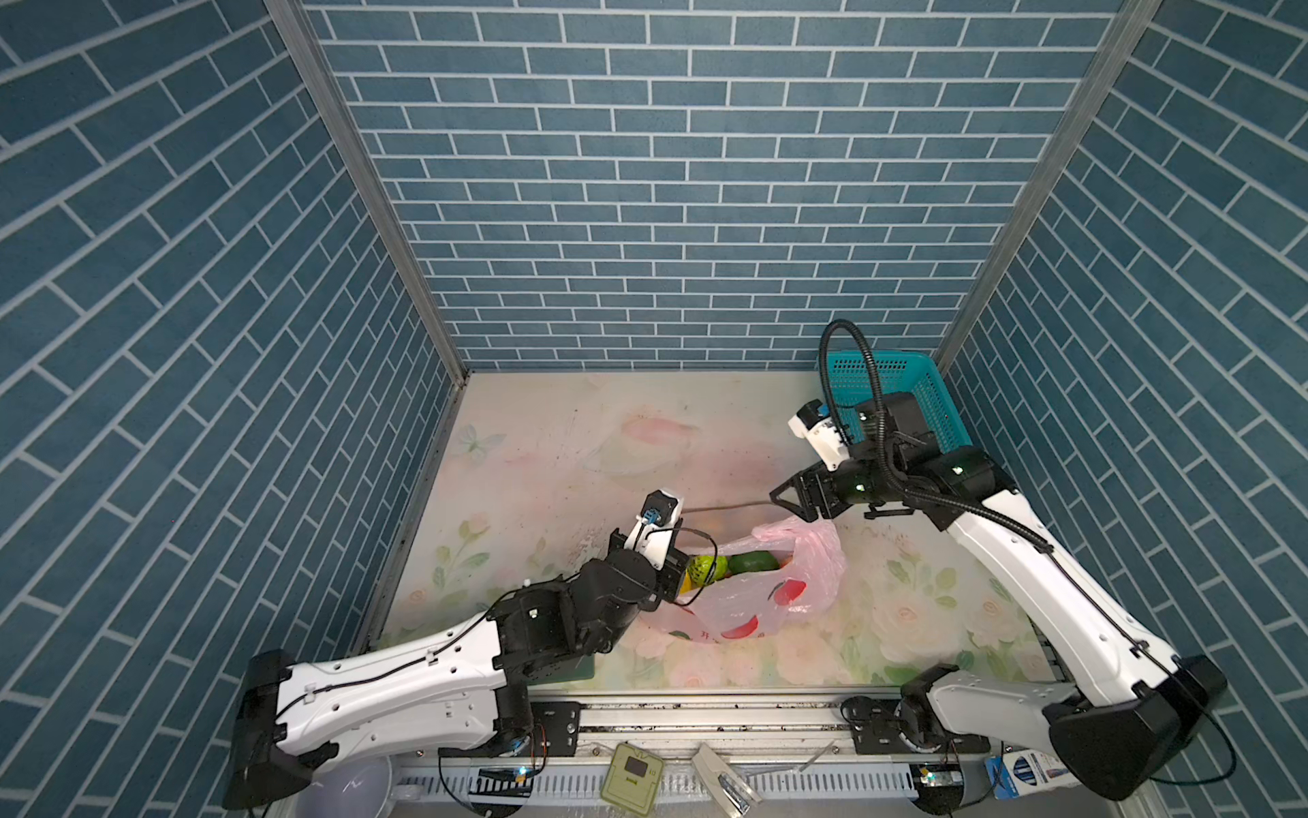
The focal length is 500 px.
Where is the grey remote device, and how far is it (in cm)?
(706, 759), 70.7 cm
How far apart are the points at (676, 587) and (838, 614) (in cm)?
40.9
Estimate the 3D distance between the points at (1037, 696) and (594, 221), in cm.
96.9
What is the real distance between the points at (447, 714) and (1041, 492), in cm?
101.9
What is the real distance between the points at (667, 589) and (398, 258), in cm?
85.7
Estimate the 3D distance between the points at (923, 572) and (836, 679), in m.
0.27
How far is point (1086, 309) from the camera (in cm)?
81.9
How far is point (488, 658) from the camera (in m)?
0.47
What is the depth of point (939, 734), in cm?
64.6
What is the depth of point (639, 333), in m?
1.19
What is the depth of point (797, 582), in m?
0.74
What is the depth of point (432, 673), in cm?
45.9
